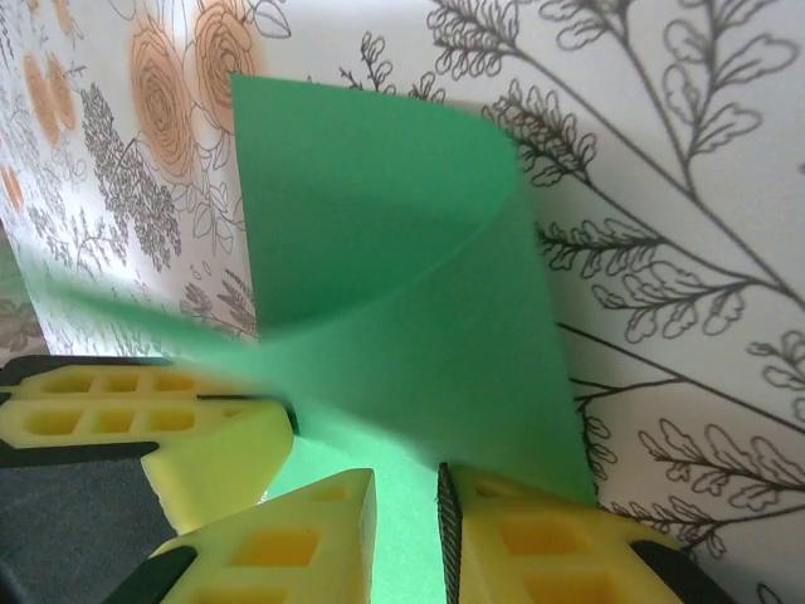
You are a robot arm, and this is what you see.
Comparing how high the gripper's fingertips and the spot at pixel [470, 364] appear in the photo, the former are lower.
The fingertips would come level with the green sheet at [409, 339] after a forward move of 0.007 m.
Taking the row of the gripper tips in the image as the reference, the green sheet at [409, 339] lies above it.
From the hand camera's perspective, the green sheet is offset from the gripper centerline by 0.029 m up.
